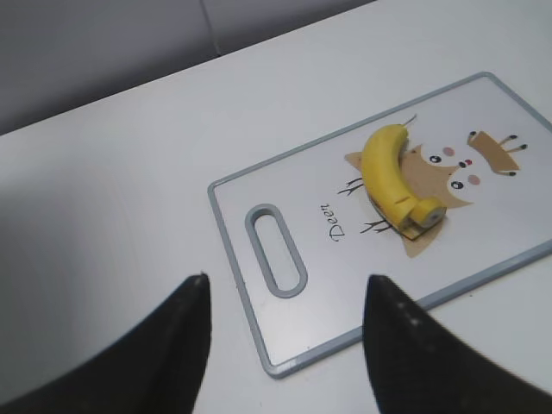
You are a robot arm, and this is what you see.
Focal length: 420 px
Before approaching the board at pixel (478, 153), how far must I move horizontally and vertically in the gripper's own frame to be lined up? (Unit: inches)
7.9 right / 1.6 down
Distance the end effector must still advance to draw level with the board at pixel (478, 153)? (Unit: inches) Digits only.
12.7
